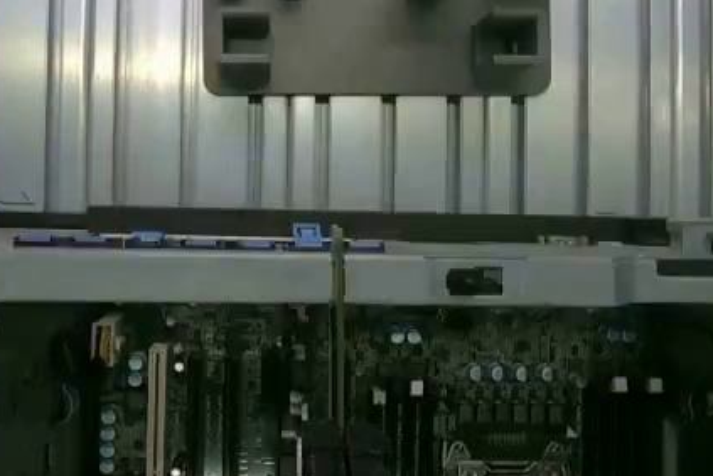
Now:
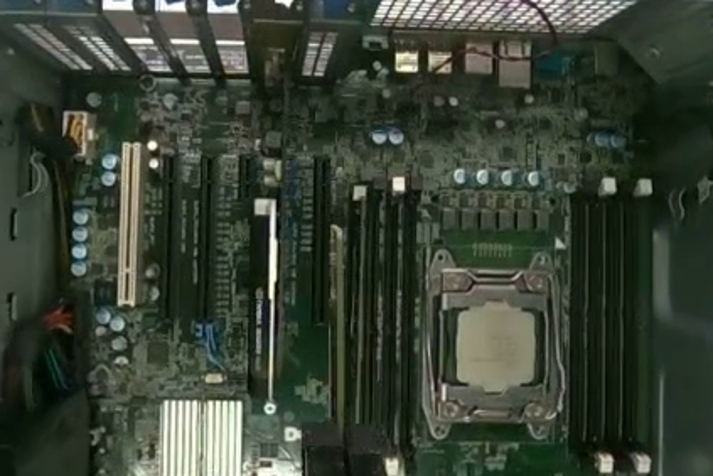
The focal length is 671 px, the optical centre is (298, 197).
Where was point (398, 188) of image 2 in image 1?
[416, 392]
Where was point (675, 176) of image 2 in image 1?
[684, 374]
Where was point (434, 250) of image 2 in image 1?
[450, 442]
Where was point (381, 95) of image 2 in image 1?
hidden
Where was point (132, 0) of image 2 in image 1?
hidden
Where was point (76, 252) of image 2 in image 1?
[104, 451]
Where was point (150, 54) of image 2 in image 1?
hidden
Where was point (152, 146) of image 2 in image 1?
[178, 349]
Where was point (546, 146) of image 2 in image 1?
[560, 337]
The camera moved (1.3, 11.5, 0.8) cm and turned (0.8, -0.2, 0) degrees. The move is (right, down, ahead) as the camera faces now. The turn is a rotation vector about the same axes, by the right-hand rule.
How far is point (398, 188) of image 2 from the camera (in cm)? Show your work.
Match in image 1: (416, 392)
Lens distortion: small
Without the rotation = (416, 392) rotated by (-0.8, 0.2, 0) degrees = (419, 402)
Shift in y = 402 − 188 = 214 px
Pixels from centre = 402 − 197 = 205 px
Depth = (focal length × move down − pixels from centre × move ahead) ÷ shift = (671 × 11.5 − 205 × 0.8) ÷ 214 = (7716.5 − 164) ÷ 214 = 7552.5 ÷ 214 = 35.3 cm
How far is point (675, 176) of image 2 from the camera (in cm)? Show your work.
Match in image 1: (684, 374)
Lens distortion: small
Without the rotation = (684, 374) rotated by (-0.8, 0.2, 0) degrees = (689, 384)
Shift in y = 384 − 176 = 208 px
Pixels from centre = 384 − 197 = 187 px
Depth = (focal length × move down − pixels from centre × move ahead) ÷ shift = (671 × 11.5 − 187 × 0.8) ÷ 208 = (7716.5 − 149.6) ÷ 208 = 7566.9 ÷ 208 = 36.4 cm
